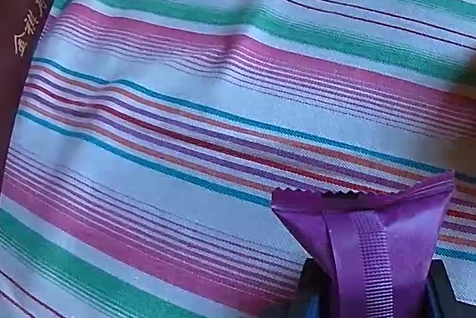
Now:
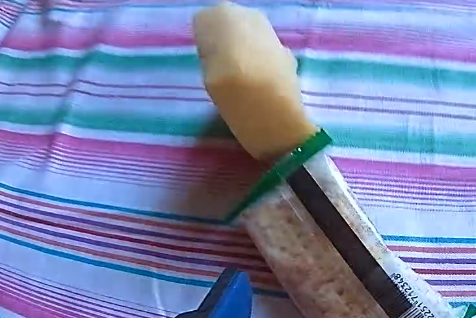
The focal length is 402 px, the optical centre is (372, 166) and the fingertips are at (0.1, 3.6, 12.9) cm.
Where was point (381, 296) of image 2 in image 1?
out of view
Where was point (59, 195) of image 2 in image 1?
[241, 114]
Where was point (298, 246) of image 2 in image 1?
out of view
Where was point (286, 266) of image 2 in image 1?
out of view
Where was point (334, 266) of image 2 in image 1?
out of view
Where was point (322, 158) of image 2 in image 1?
out of view
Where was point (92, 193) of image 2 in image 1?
[301, 120]
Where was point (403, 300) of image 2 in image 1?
out of view
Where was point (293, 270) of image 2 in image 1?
out of view
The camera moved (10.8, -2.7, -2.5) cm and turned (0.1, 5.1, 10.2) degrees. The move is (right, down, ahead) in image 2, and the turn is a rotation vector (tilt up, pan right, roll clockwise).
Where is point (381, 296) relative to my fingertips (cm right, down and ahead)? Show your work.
In image 1: out of view, so can't triangulate
Depth by eye ≈ 14.9 cm
Right of the camera ≈ 0.4 cm
Down from the camera ≈ 5.0 cm
Offset = (right, down, depth) − fingertips = (0.4, 5.0, 14.9) − (0.1, 3.6, 12.9) = (0.3, 1.4, 2.0) cm
Would the fingertips close on that exact spot? no
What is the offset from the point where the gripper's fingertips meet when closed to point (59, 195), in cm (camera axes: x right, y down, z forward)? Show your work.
In image 1: (241, 114)
Lens distortion: too large to triangulate
Depth by eye ≈ 17.8 cm
Right of the camera ≈ -17.9 cm
Down from the camera ≈ 1.6 cm
Offset = (right, down, depth) − fingertips = (-17.9, 1.6, 17.8) − (0.1, 3.6, 12.9) = (-18.0, -2.0, 4.9) cm
Would the fingertips close on that exact spot? no
